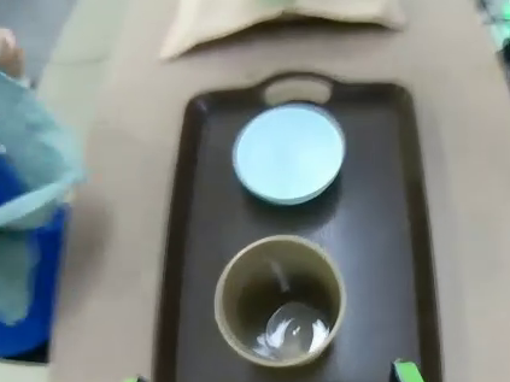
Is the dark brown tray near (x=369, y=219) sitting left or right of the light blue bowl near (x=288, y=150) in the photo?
right
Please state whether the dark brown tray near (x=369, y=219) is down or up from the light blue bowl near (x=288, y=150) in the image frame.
down
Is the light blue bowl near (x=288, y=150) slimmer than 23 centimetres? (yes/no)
yes
